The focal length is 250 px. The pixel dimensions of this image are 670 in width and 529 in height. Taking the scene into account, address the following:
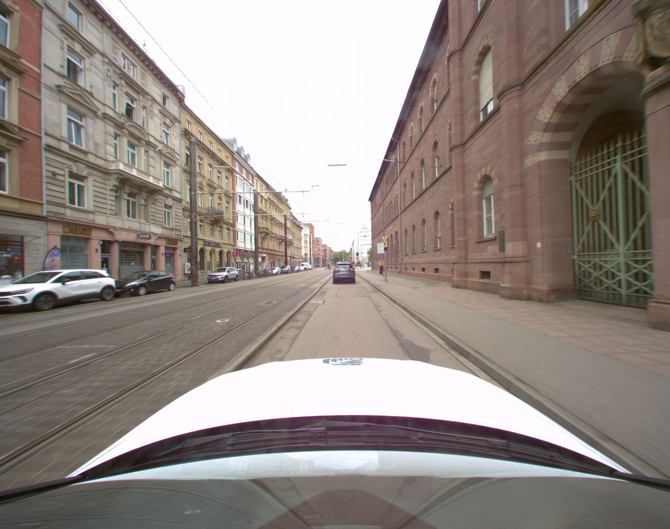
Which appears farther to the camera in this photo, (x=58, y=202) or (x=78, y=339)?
(x=58, y=202)

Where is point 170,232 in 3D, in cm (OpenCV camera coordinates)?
(-1613, -286, 2396)

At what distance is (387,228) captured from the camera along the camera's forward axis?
129 feet

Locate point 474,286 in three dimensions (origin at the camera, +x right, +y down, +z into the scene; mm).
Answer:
(6342, 1073, 11778)

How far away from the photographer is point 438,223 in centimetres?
1866

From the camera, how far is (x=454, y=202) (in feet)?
43.4

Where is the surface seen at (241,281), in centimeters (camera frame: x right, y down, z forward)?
(-1044, 197, 2658)

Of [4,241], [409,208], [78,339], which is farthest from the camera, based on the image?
[409,208]

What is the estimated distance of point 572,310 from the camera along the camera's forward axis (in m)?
6.49

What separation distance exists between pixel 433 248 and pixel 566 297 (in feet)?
38.7

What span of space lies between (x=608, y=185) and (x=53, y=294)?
19.5 meters

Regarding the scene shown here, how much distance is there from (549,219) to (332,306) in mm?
7556

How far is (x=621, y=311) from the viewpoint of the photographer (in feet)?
19.7

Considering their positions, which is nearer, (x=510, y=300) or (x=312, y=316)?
(x=312, y=316)

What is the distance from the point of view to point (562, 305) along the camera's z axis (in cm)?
712

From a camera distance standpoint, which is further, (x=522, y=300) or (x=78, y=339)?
(x=522, y=300)

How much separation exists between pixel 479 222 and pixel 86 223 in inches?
897

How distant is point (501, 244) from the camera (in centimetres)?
991

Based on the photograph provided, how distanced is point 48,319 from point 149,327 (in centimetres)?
539

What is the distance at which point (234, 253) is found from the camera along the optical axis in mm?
36854

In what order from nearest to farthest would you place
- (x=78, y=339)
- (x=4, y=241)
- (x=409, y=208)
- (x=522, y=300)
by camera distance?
1. (x=78, y=339)
2. (x=522, y=300)
3. (x=4, y=241)
4. (x=409, y=208)

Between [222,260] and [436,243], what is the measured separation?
2784 cm

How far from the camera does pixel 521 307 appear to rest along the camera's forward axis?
7.16m
